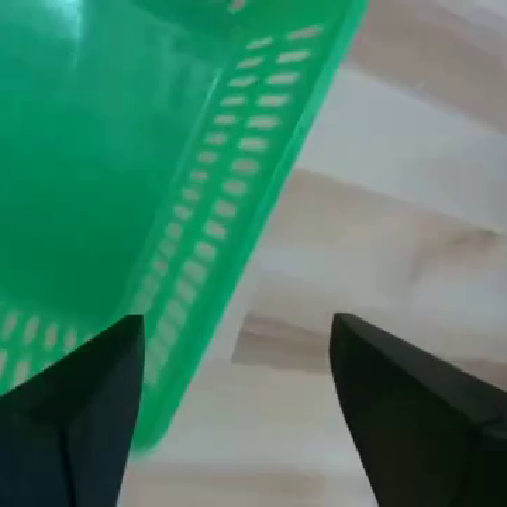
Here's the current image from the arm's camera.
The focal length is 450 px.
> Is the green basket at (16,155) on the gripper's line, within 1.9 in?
No.
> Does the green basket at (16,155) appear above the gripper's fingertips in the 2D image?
Yes.
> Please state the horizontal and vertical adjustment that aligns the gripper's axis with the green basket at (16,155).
Left: 2.8 in and up: 1.3 in.
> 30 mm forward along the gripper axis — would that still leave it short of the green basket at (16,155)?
Yes.
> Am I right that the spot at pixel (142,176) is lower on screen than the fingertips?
No.
